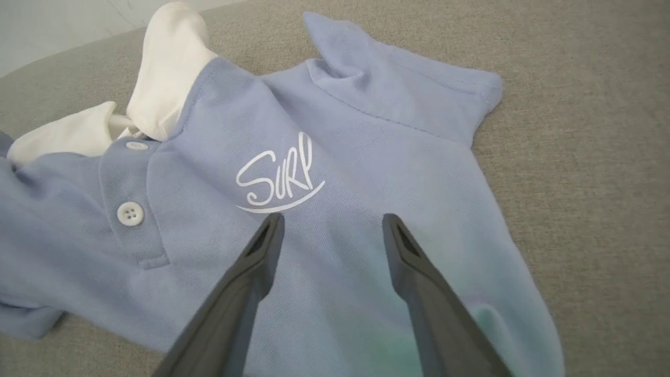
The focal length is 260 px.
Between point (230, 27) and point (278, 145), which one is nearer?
point (278, 145)

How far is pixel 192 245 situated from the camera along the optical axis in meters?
0.13

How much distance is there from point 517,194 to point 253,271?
0.14 meters

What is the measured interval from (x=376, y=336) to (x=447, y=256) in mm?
49

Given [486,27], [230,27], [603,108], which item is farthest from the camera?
[230,27]

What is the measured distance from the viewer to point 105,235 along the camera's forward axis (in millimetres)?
140

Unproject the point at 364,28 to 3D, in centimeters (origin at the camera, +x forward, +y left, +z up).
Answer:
(23.4, -2.9, 14.6)

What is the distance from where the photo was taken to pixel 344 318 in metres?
0.12

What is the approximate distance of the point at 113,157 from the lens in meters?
0.15

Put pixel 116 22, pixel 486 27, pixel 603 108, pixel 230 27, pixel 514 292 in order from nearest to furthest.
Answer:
1. pixel 514 292
2. pixel 603 108
3. pixel 486 27
4. pixel 230 27
5. pixel 116 22

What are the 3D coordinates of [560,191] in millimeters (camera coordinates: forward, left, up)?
(140, -127, -2)

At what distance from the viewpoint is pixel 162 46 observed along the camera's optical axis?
172 millimetres

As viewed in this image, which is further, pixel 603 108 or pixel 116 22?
pixel 116 22

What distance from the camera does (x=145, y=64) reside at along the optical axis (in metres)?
0.18

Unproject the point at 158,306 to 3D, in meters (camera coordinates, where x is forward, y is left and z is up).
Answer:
(0.135, 0.093, -0.063)

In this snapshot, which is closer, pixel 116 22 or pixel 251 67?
pixel 251 67

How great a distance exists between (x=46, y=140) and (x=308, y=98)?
0.641 feet

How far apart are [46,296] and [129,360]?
6.0cm

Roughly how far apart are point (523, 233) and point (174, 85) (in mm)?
229

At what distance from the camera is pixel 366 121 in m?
0.15

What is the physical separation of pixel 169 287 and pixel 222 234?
0.04 meters

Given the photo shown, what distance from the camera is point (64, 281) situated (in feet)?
0.44

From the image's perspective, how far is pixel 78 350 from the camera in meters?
0.16
